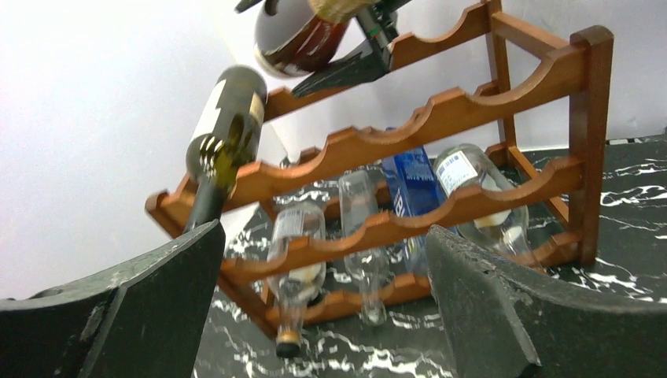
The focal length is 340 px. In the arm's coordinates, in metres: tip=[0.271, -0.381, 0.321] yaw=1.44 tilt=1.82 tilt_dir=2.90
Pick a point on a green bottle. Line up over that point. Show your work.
Green bottle: at (228, 126)
Where the gripper would land: below the image
Error right in the image: about -0.117 m
Error up in the image: about 0.231 m
Image right, in the arm's axes = (cos(yaw), sin(yaw)) = (cos(1.44), sin(1.44)) = (0.130, 0.991)
Image up, in the arm's axes = (-sin(yaw), cos(yaw)) = (-0.991, 0.130)
Move = error right * image right + error up * image up = -0.117 * (0.130, 0.991) + 0.231 * (-0.991, 0.130) = (-0.244, -0.086) m
Goal = tip + move = (0.271, -0.381) + (-0.244, -0.086) = (0.027, -0.467) m
Length of the move = sqrt((-0.244)^2 + (-0.086)^2) = 0.259 m
Lined up before the move (within 0.02 m)? 0.259 >= 0.02, so no
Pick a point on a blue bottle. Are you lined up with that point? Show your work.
Blue bottle: at (414, 186)
Where the gripper would land: below the image
Error right in the image: about 0.048 m
Error up in the image: about 0.307 m
Image right, in the arm's axes = (cos(yaw), sin(yaw)) = (cos(1.44), sin(1.44)) = (0.130, 0.991)
Image up, in the arm's axes = (-sin(yaw), cos(yaw)) = (-0.991, 0.130)
Move = error right * image right + error up * image up = 0.048 * (0.130, 0.991) + 0.307 * (-0.991, 0.130) = (-0.298, 0.087) m
Goal = tip + move = (0.271, -0.381) + (-0.298, 0.087) = (-0.027, -0.294) m
Length of the move = sqrt((-0.298)^2 + 0.087^2) = 0.310 m
Lined up (within 0.02 m)? 0.310 >= 0.02, so no
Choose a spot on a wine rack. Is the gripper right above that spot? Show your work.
Wine rack: at (440, 213)
Where the gripper would land: below the image
Error right in the image: about 0.064 m
Error up in the image: about 0.174 m
Image right, in the arm's axes = (cos(yaw), sin(yaw)) = (cos(1.44), sin(1.44)) = (0.130, 0.991)
Image up, in the arm's axes = (-sin(yaw), cos(yaw)) = (-0.991, 0.130)
Move = error right * image right + error up * image up = 0.064 * (0.130, 0.991) + 0.174 * (-0.991, 0.130) = (-0.164, 0.086) m
Goal = tip + move = (0.271, -0.381) + (-0.164, 0.086) = (0.107, -0.295) m
Length of the move = sqrt((-0.164)^2 + 0.086^2) = 0.185 m
Lined up (within 0.02 m)? 0.185 >= 0.02, so no
